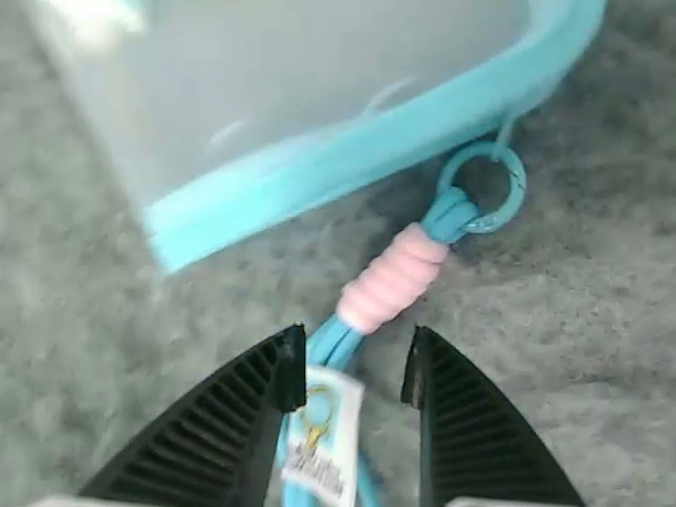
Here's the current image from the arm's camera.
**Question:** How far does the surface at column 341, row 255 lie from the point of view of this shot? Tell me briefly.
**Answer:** About 164 millimeters.

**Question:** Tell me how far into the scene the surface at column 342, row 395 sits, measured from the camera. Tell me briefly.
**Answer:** That's 161 millimeters.

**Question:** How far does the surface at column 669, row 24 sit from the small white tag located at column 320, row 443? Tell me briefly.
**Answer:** Just about 151 millimeters.

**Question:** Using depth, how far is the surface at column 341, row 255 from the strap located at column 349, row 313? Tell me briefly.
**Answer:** 18 millimeters

